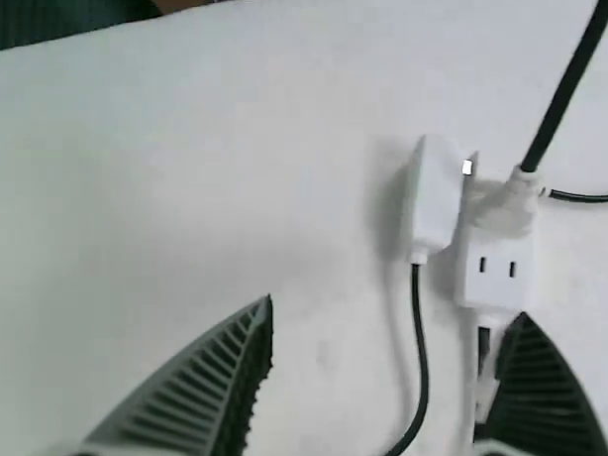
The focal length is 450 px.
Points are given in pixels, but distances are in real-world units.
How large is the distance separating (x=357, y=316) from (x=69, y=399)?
13.5 centimetres

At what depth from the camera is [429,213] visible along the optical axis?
0.181 metres

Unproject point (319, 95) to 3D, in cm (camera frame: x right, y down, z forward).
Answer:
(0.7, -6.0, 20.4)

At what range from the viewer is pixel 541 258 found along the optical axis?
189 millimetres

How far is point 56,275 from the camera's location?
0.208 meters

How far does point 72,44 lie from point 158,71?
0.049m

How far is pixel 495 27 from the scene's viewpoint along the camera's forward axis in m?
0.198

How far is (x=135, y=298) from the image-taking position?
0.667ft

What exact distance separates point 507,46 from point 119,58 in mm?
179

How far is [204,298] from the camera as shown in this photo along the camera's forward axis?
20.0cm

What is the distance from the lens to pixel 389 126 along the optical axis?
19.9 cm

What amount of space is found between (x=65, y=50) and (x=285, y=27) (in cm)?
11.0

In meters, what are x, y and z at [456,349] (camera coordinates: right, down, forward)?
(0.063, 0.050, 0.190)

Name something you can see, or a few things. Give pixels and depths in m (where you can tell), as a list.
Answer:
- white box [431,200]: 0.181 m
- corded plug [514,190]
- table [182,140]: 0.209 m
- outlet socket [494,273]

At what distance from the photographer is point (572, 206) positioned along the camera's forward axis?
0.192 metres
